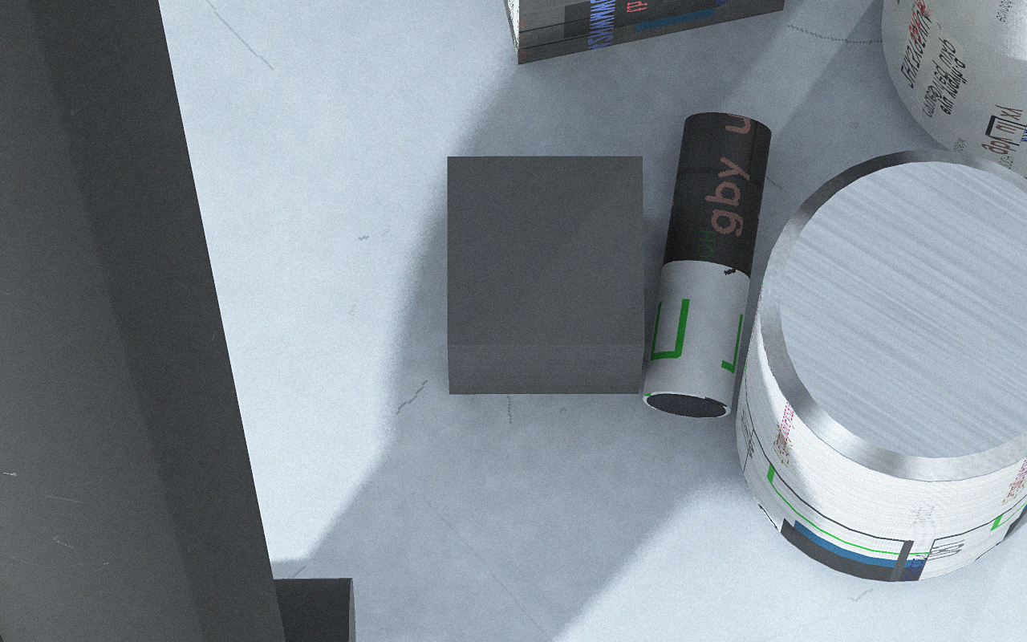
depth from camera for the can located at (893, 368)
(Unit: millimetres) Number only.
965
How far from the camera would you say the block located at (545, 274) is, in millimetres? Number only.
1038
the spot at pixel (602, 241) further from lens than the spot at pixel (123, 360)
True or false?
true
i need the depth for the spot at pixel (50, 393)
(Unit: millimetres) Number only.
588
Could you work out the distance between the block located at (545, 274) and the spot at pixel (123, 360), in millimetres? Number only.
453
Find the depth of the battery located at (707, 266). (Unit: millimetres) Number only.
1063
Camera-to-spot at pixel (103, 614) range, in millimetres? Number only.
706
I'd like the distance from the camera to the spot at pixel (964, 513). (Unit: millimetres) Number only.
997
